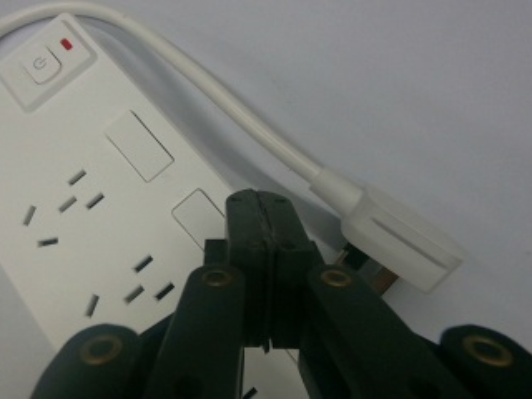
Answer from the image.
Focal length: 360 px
**How far should the jaws open to grab the switch at pixel (x=39, y=62)? (in cm)**
1.2cm

**depth from camera for the switch at pixel (x=39, y=62)
Options: 5.3cm | 15.0cm | 10.6cm | 7.5cm**
15.0cm

**How far is the switch at pixel (x=39, y=62) away from the power strip at pixel (x=90, y=193)?
Options: 10.0cm | 6.3cm**
6.3cm

